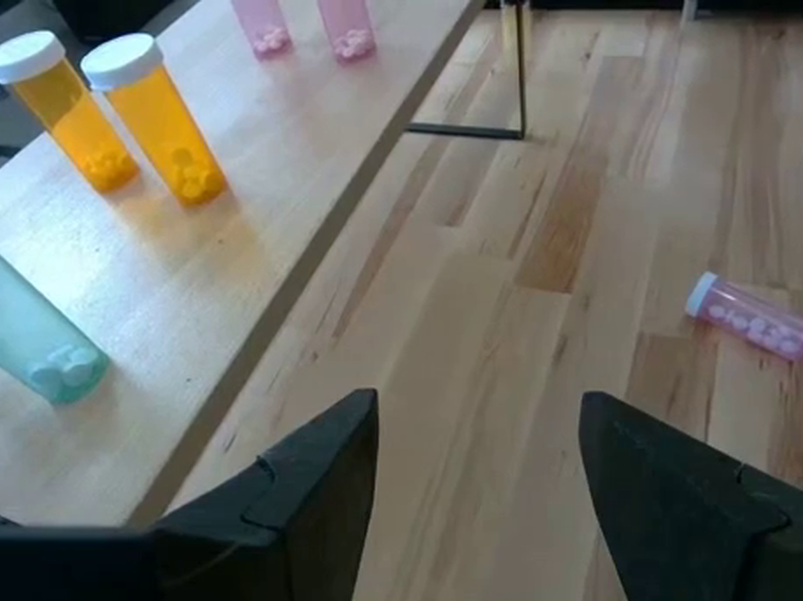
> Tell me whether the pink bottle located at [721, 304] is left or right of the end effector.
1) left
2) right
2
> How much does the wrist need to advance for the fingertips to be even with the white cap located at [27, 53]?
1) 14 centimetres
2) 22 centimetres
1
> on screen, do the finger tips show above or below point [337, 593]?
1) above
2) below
1
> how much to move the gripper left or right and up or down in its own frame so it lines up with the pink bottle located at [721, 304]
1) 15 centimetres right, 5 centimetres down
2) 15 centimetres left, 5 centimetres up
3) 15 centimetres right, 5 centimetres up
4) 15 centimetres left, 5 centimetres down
1
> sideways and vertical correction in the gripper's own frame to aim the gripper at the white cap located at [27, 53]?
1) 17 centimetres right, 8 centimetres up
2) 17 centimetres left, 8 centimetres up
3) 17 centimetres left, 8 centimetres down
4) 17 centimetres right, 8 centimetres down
2
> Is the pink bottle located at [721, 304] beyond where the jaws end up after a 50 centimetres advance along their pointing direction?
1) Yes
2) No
2
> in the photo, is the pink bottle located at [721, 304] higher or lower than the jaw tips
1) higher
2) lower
1
